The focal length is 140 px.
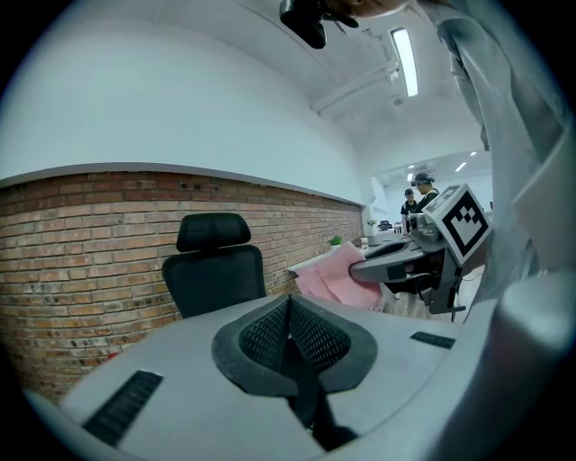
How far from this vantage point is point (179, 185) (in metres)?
0.71

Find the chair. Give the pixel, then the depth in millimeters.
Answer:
[215, 271], 697 millimeters

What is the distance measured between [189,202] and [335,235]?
1.92 m

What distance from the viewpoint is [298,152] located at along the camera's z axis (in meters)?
1.43

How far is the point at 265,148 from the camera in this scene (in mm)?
1098

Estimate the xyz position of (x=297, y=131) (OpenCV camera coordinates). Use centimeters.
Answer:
(7.4, -119.3, 149.6)

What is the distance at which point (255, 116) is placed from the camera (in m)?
1.05

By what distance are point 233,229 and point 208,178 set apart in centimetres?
46.9

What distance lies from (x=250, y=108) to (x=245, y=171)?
0.73 meters

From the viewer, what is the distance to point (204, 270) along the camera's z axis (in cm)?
66.1

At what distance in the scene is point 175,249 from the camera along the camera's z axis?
25.69 inches

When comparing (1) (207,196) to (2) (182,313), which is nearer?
(2) (182,313)

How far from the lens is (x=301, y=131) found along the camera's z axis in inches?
61.94

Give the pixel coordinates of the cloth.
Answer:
[332, 280]

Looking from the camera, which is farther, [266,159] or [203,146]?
[266,159]

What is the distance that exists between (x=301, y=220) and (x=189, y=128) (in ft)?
4.34

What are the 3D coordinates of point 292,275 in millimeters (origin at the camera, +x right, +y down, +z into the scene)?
(14, 488, 1283)

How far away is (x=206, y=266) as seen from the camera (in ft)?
2.21

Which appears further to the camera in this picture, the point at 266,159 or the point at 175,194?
the point at 266,159
